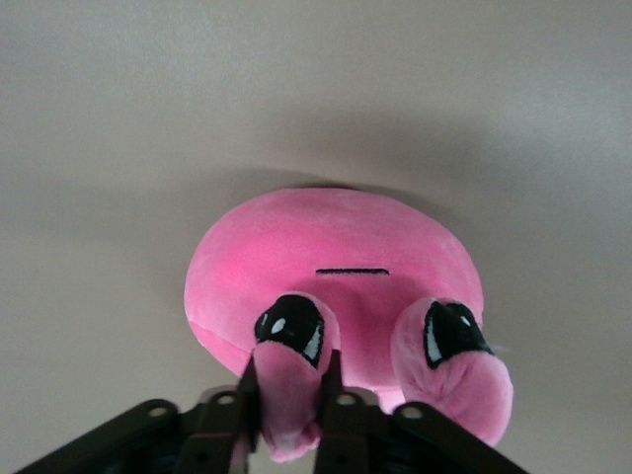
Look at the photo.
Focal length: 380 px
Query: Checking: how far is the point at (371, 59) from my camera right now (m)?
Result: About 0.262 metres.
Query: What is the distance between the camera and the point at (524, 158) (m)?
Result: About 0.288 metres.
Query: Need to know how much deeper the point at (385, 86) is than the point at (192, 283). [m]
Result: About 0.049 metres.
